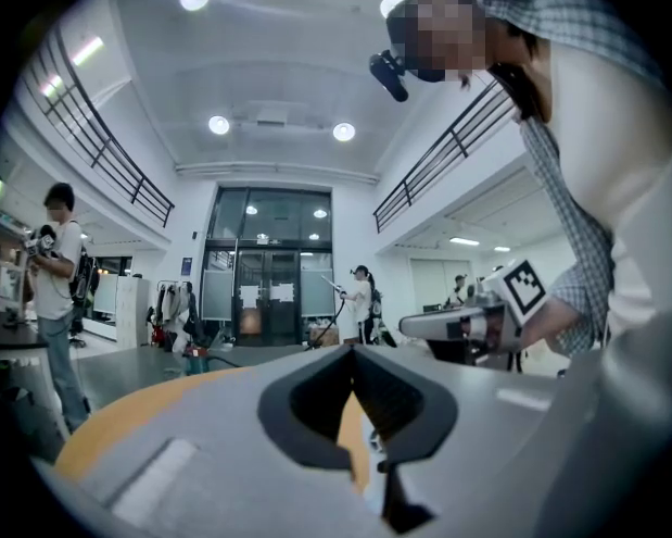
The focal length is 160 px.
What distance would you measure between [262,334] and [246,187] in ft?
11.77

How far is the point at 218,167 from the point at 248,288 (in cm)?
298.3

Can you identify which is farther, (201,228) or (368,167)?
(368,167)

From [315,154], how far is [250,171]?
1.67m

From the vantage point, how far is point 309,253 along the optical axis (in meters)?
3.76

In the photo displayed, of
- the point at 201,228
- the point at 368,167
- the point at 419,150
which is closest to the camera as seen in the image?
the point at 419,150

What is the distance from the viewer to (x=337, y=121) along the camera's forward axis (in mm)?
2804

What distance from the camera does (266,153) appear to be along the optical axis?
3.41 metres

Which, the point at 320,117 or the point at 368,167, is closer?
the point at 320,117

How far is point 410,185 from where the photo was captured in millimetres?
2711

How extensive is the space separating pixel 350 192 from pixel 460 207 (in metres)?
2.75

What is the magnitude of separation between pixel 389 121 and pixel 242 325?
542.6 cm

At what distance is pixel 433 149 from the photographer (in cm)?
200.3

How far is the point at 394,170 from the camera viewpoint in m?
3.21

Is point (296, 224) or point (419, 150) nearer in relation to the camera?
point (419, 150)

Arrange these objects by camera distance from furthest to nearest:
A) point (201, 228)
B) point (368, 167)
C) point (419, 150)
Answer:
point (368, 167)
point (201, 228)
point (419, 150)

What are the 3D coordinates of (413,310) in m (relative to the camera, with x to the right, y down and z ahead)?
(1.911, 1.039, 3.775)

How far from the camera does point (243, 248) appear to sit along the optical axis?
344.7cm

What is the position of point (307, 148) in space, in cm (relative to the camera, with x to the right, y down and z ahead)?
(-71.1, -292.3, 341.4)

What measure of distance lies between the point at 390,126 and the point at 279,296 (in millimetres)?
4520

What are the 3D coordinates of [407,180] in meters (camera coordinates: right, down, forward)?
(1.384, -1.718, 2.784)

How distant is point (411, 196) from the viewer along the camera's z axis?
2656 millimetres

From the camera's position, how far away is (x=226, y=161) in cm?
320.0
